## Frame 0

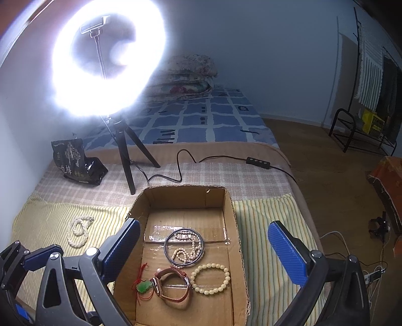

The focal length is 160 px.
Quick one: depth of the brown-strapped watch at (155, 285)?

18.0 cm

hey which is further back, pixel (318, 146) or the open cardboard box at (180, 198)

Pixel (318, 146)

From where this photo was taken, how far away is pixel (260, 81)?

125.7 cm

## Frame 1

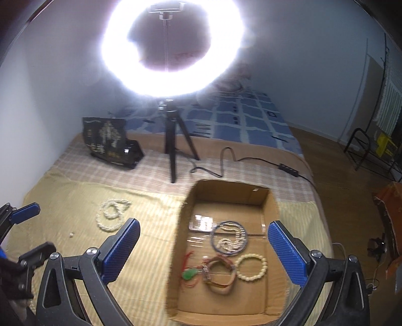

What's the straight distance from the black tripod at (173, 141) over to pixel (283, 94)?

148.2 cm

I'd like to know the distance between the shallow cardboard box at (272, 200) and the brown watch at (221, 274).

17.5 cm

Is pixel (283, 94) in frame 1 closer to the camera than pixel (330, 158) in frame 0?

No

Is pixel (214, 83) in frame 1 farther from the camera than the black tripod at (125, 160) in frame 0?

Yes

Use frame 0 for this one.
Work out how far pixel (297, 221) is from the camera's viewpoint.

27.1 cm

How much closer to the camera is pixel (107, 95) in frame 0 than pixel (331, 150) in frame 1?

98.4 cm

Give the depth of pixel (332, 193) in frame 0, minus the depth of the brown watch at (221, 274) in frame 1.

51.4 cm

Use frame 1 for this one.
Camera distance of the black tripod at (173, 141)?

36.0 cm

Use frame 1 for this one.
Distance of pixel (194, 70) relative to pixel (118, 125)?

24.1 cm

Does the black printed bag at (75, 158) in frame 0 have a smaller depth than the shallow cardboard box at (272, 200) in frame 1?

No

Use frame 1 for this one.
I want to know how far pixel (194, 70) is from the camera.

24.5 cm

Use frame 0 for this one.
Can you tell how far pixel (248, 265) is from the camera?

22.3 cm

